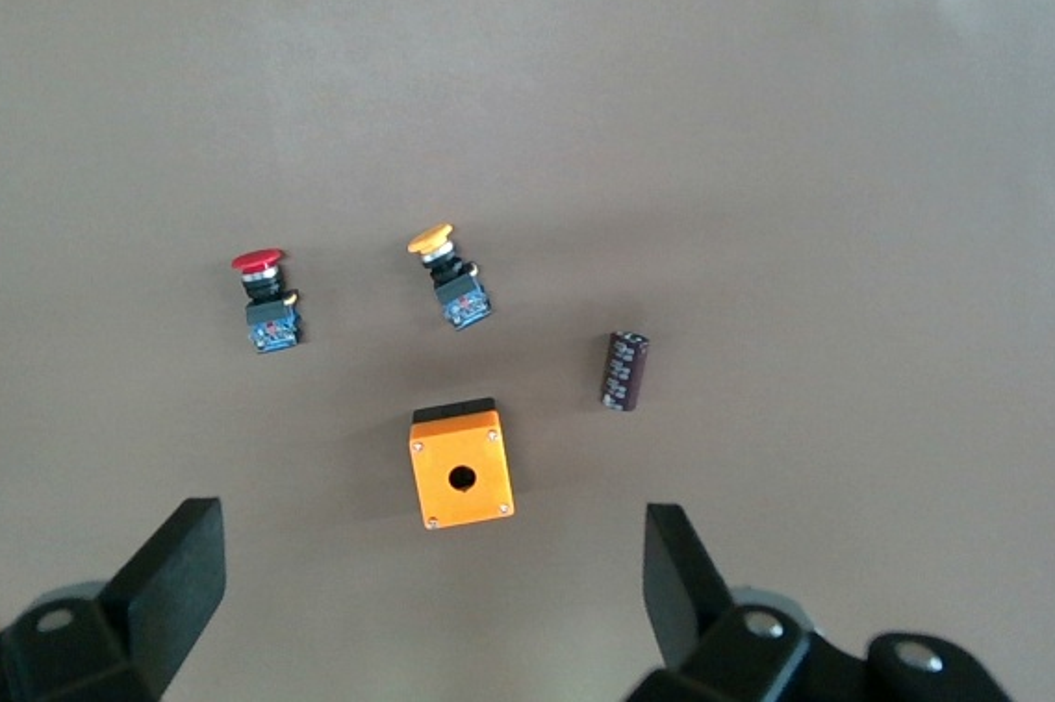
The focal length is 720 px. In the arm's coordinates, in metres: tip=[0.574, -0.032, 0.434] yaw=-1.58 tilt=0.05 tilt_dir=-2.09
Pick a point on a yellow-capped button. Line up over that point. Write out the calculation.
Yellow-capped button: at (451, 275)
Going straight down, the gripper lands at: (445, 261)
Error right in the picture ≈ 0.005 m
Error up in the picture ≈ -0.011 m
Picture right, in the arm's axes = (cos(yaw), sin(yaw)) = (cos(-1.58), sin(-1.58)) = (-0.009, -1.000)
Picture up, in the arm's axes = (-sin(yaw), cos(yaw)) = (1.000, -0.009)
Move = error right × picture right + error up × picture up = 0.005 × (-0.009, -1.000) + (-0.011) × (1.000, -0.009) = (-0.011, -0.005) m
Target = tip + move = (0.574, -0.032) + (-0.011, -0.005) = (0.563, -0.037) m
Distance to move = √((-0.011)² + (-0.005)²) = 0.012 m
Already lined up (within 0.02 m)? 0.012 < 0.02, so yes
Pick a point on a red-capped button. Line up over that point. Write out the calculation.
Red-capped button: at (262, 299)
Going straight down, the gripper lands at: (445, 261)
Error right in the picture ≈ -0.146 m
Error up in the picture ≈ -0.027 m
Picture right, in the arm's axes = (cos(yaw), sin(yaw)) = (cos(-1.58), sin(-1.58)) = (-0.009, -1.000)
Picture up, in the arm's axes = (-sin(yaw), cos(yaw)) = (1.000, -0.009)
Move = error right × picture right + error up × picture up = -0.146 × (-0.009, -1.000) + (-0.027) × (1.000, -0.009) = (-0.026, 0.146) m
Target = tip + move = (0.574, -0.032) + (-0.026, 0.146) = (0.548, 0.114) m
Distance to move = √((-0.026)² + 0.146²) = 0.148 m
Already lined up (within 0.02 m)? 0.148 ≥ 0.02, so no
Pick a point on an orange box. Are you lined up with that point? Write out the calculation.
Orange box: at (460, 467)
Going straight down, the gripper lands at: (445, 261)
Error right in the picture ≈ 0.010 m
Error up in the picture ≈ -0.164 m
Picture right, in the arm's axes = (cos(yaw), sin(yaw)) = (cos(-1.58), sin(-1.58)) = (-0.009, -1.000)
Picture up, in the arm's axes = (-sin(yaw), cos(yaw)) = (1.000, -0.009)
Move = error right × picture right + error up × picture up = 0.010 × (-0.009, -1.000) + (-0.164) × (1.000, -0.009) = (-0.164, -0.009) m
Target = tip + move = (0.574, -0.032) + (-0.164, -0.009) = (0.410, -0.041) m
Distance to move = √((-0.164)² + (-0.009)²) = 0.164 m
Lined up (within 0.02 m)? 0.164 ≥ 0.02, so no
